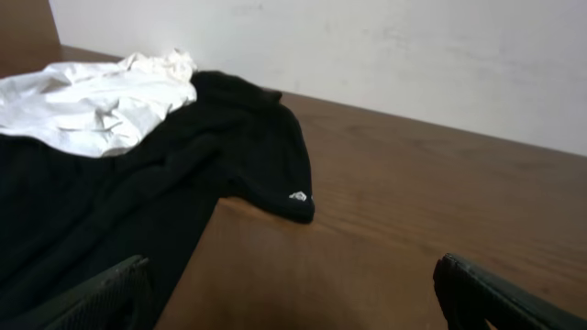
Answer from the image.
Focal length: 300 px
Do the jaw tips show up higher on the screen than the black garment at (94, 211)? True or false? false
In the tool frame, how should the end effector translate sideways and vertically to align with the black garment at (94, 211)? 17.9 centimetres to the left, 8.0 centimetres down
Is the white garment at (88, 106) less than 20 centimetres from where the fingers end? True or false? false
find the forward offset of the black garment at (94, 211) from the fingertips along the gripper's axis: 14.7 centimetres
